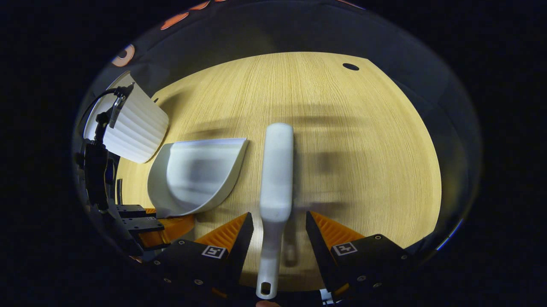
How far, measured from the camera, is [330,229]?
9.9 centimetres

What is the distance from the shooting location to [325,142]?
203mm

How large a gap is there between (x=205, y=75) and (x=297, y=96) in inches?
15.10

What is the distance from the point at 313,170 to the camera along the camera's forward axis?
7.50 inches

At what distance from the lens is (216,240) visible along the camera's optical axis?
86 millimetres

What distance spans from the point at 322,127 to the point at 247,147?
12.9 centimetres

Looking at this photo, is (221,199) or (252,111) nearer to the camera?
(221,199)

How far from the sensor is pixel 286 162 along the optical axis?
157 millimetres

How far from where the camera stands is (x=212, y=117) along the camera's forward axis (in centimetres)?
26.1

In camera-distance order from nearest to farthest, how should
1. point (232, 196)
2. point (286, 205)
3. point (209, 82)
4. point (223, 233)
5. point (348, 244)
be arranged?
1. point (348, 244)
2. point (223, 233)
3. point (286, 205)
4. point (232, 196)
5. point (209, 82)

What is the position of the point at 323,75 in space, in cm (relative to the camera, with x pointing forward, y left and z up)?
(26.5, -12.0, 22.7)

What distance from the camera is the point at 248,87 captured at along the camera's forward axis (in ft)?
0.93

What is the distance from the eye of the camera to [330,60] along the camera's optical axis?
0.30m

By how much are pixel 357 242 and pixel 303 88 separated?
30.0cm

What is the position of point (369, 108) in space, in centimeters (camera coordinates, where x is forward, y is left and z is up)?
(21.3, -19.2, 11.1)

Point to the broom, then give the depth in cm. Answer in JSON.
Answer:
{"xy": [277, 179], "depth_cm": 14.9}

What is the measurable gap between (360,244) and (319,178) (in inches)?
5.02

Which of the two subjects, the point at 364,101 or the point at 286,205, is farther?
the point at 364,101
